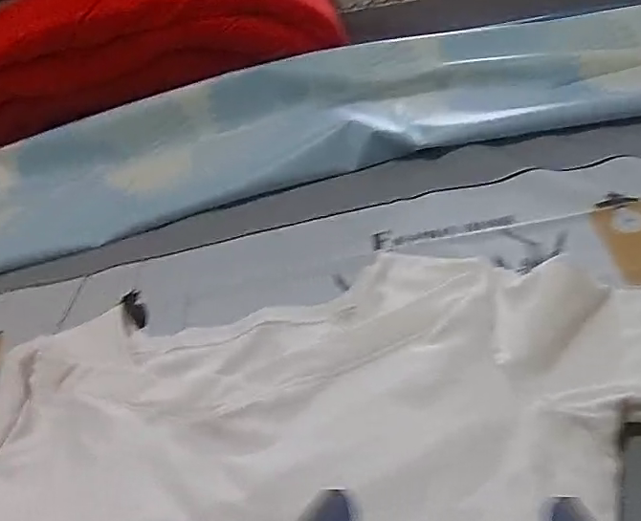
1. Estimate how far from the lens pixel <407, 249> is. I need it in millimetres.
615 mm
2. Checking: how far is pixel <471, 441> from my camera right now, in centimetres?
41.0 cm
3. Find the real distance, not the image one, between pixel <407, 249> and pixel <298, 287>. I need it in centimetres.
9.9 cm
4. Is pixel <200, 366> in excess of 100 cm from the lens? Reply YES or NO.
NO
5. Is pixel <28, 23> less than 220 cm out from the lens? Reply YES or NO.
YES
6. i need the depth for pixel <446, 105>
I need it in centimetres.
80.4 cm
